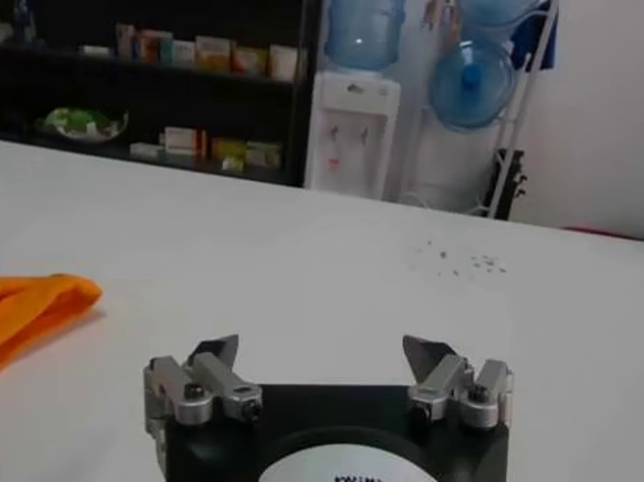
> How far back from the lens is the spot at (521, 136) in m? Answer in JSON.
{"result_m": 1.813}
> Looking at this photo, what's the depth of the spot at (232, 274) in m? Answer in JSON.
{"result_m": 0.438}
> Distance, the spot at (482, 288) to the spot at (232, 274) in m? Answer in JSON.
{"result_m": 0.267}
